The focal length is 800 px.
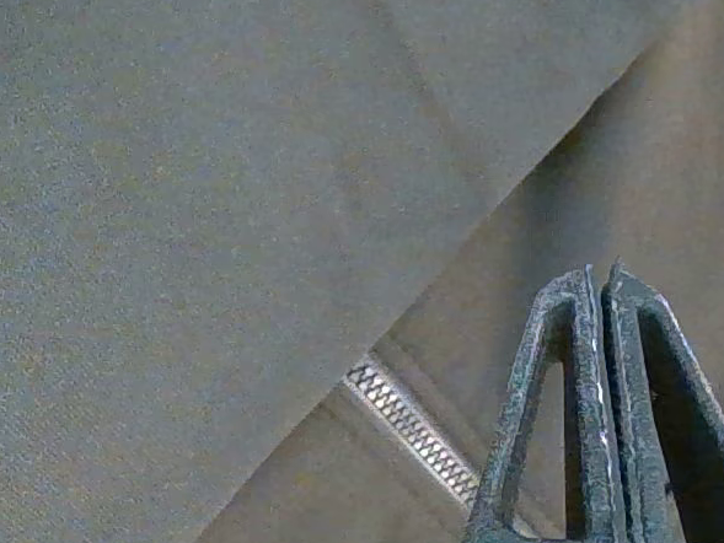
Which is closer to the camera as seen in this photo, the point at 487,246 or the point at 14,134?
the point at 14,134

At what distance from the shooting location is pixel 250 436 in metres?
0.194

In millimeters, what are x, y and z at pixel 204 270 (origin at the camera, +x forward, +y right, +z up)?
(185, -33, 0)

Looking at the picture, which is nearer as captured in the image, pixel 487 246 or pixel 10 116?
pixel 10 116

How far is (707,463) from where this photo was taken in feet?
0.294

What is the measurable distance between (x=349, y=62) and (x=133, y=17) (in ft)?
0.158

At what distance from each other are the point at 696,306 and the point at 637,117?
0.243 feet

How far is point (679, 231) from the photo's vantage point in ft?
0.856

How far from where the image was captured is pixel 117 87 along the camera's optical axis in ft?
0.575

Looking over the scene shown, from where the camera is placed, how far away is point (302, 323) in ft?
0.644

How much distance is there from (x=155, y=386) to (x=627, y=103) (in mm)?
161

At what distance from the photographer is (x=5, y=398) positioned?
6.98 inches

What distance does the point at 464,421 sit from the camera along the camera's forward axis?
0.231 m

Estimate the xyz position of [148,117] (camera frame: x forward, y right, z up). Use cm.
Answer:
(17.7, -4.2, 3.2)

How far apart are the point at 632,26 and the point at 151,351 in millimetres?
165

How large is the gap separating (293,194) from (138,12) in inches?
1.88

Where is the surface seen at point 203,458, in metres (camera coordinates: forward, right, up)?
(0.190, -0.035, -0.043)

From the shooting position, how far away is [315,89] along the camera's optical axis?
193mm

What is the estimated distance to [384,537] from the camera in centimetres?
22.4

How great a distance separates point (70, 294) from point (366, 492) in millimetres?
93
